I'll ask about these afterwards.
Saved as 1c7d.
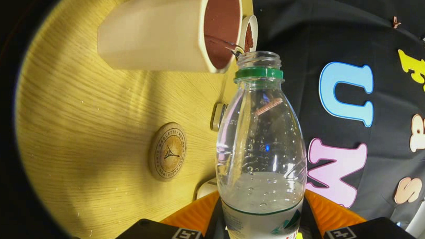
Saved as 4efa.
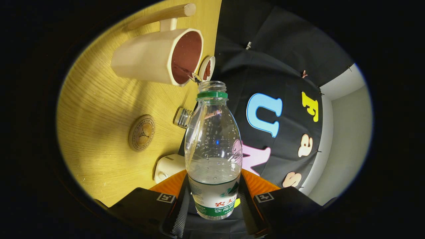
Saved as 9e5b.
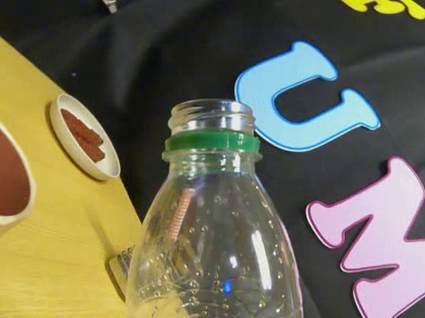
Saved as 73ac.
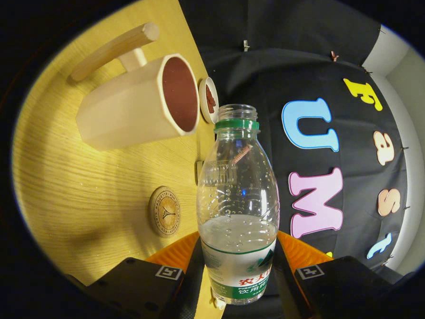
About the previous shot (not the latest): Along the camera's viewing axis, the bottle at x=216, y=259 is 8.6 centimeters out.
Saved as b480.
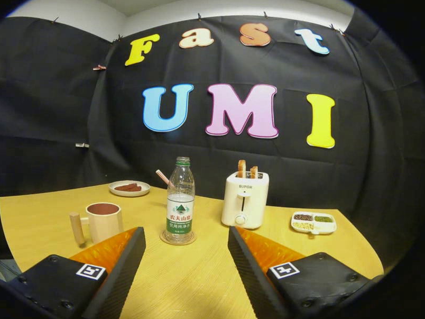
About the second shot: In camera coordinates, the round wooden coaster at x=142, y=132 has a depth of 20.6 centimeters.
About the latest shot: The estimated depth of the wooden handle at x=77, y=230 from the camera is 23.3 centimeters.
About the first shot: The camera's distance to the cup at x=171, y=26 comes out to 7.2 centimeters.
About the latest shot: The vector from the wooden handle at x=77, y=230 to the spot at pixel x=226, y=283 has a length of 29.7 centimeters.
